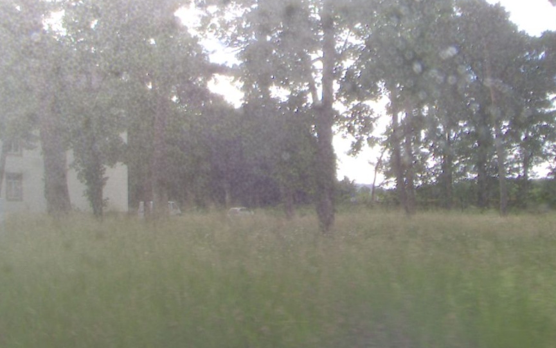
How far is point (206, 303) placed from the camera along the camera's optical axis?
194 inches

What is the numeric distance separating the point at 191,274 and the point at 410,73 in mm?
17719

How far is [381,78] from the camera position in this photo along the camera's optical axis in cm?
1925

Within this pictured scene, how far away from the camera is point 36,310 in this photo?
5.26 metres

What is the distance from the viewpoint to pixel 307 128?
67.0 ft

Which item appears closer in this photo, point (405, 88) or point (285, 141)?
point (405, 88)

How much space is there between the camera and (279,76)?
20.0m

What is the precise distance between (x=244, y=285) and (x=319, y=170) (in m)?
15.5

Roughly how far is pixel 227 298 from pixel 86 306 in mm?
1204

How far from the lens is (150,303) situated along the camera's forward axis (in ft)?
15.7

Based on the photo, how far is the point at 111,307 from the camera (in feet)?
16.6

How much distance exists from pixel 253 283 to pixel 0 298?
121 inches

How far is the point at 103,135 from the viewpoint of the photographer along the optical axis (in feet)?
82.1

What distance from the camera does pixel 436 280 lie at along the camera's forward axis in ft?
13.8

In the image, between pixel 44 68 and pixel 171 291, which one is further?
pixel 44 68

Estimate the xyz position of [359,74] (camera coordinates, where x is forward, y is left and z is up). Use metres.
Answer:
(23.31, -3.01, 3.48)

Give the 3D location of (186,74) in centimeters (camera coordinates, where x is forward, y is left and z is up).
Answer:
(2070, 294, 306)

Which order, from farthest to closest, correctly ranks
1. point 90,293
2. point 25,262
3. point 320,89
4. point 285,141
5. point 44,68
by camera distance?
point 320,89 → point 285,141 → point 44,68 → point 25,262 → point 90,293

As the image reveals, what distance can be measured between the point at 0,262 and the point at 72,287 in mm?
929

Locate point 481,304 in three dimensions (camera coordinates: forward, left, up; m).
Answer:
(4.80, -1.58, -0.97)

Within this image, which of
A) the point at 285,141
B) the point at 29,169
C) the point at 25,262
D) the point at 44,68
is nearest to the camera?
the point at 25,262

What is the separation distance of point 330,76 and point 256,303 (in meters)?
16.2

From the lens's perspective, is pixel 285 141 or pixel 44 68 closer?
pixel 44 68
